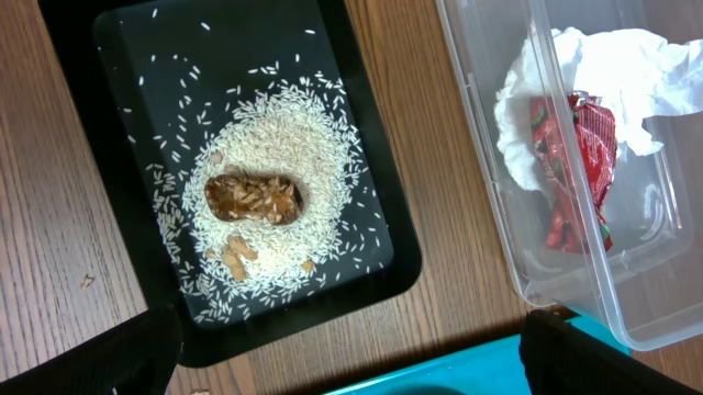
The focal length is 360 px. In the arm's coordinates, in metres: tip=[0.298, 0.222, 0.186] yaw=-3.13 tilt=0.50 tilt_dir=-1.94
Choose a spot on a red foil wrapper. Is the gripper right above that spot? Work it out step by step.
Red foil wrapper: pixel (594, 120)
Where the gripper would land: (303, 242)
Offset right in the image ~ 0.207 m
Offset up in the image ~ 0.095 m
Image right, in the arm's axes = (cos(yaw), sin(yaw)) = (cos(-3.13), sin(-3.13)) = (-1.000, -0.012)
Image up, in the arm's axes = (-sin(yaw), cos(yaw)) = (0.012, -1.000)
Move = offset right * image right + offset up * image up = 0.207 * (-1.000, -0.012) + 0.095 * (0.012, -1.000) = (-0.206, -0.097) m
Goal = tip + move = (0.298, 0.222) + (-0.206, -0.097) = (0.092, 0.125) m
Distance to move = sqrt((-0.206)**2 + (-0.097)**2) = 0.228 m
Lined up (within 0.02 m)? 0.228 >= 0.02, so no
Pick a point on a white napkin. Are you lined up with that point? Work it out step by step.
White napkin: pixel (638, 70)
Where the gripper would land: (303, 242)
Offset right in the image ~ 0.275 m
Offset up in the image ~ 0.145 m
Image right, in the arm's axes = (cos(yaw), sin(yaw)) = (cos(-3.13), sin(-3.13)) = (-1.000, -0.012)
Image up, in the arm's axes = (-sin(yaw), cos(yaw)) = (0.012, -1.000)
Move = offset right * image right + offset up * image up = 0.275 * (-1.000, -0.012) + 0.145 * (0.012, -1.000) = (-0.273, -0.148) m
Goal = tip + move = (0.298, 0.222) + (-0.273, -0.148) = (0.025, 0.074) m
Distance to move = sqrt((-0.273)**2 + (-0.148)**2) = 0.311 m
Lined up (within 0.02 m)? 0.311 >= 0.02, so no
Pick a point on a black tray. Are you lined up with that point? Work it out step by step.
Black tray: pixel (84, 22)
Where the gripper would land: (303, 242)
Offset right in the image ~ -0.156 m
Offset up in the image ~ 0.158 m
Image right, in the arm's axes = (cos(yaw), sin(yaw)) = (cos(-3.13), sin(-3.13)) = (-1.000, -0.012)
Image up, in the arm's axes = (-sin(yaw), cos(yaw)) = (0.012, -1.000)
Move = offset right * image right + offset up * image up = -0.156 * (-1.000, -0.012) + 0.158 * (0.012, -1.000) = (0.158, -0.156) m
Goal = tip + move = (0.298, 0.222) + (0.158, -0.156) = (0.456, 0.066) m
Distance to move = sqrt(0.158**2 + (-0.156)**2) = 0.222 m
Lined up (within 0.02 m)? 0.222 >= 0.02, so no
